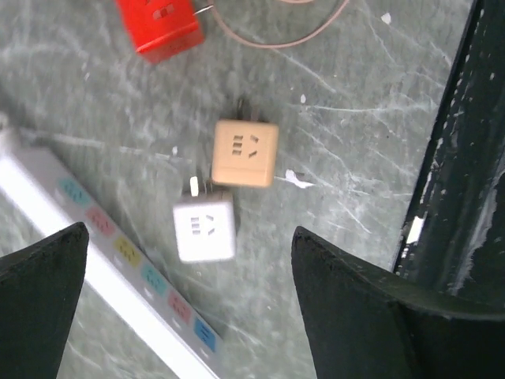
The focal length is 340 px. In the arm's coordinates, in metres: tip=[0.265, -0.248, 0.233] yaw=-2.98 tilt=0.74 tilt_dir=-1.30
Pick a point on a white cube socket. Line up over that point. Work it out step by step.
White cube socket: pixel (203, 209)
Where the gripper would land: (216, 183)
Gap right in the image ≈ -0.012 m
Gap up in the image ≈ -0.025 m
Image right, in the arm's axes = (cos(yaw), sin(yaw)) = (cos(-2.98), sin(-2.98)) = (-0.987, -0.161)
Image up, in the arm's axes = (-sin(yaw), cos(yaw)) = (0.161, -0.987)
Move = gap right × image right + gap up × image up = -0.012 × (-0.987, -0.161) + (-0.025) × (0.161, -0.987) = (0.008, 0.027) m
Goal = tip + move = (0.265, -0.248) + (0.008, 0.027) = (0.273, -0.221) m
Length of the move = √(0.008² + 0.027²) = 0.028 m
Lined up already (within 0.02 m)? 0.028 ≥ 0.02, so no
